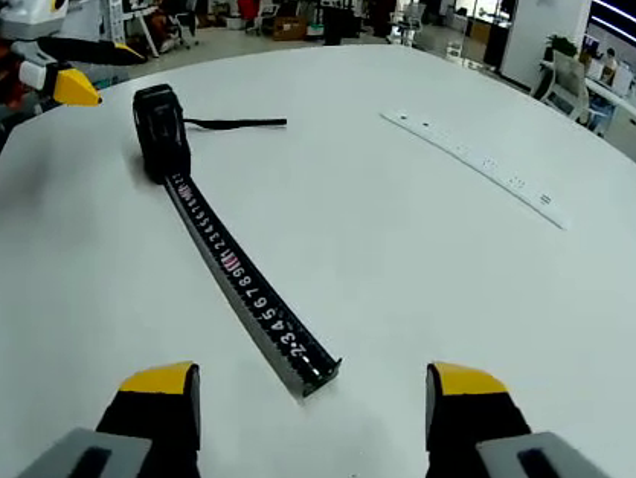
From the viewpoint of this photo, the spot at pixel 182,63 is 3073 millimetres away.
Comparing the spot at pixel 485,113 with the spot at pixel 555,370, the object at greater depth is the spot at pixel 485,113.
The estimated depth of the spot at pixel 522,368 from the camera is 176 millimetres.
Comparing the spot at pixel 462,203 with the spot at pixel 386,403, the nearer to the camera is the spot at pixel 386,403.
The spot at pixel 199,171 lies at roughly 306 millimetres from the camera.
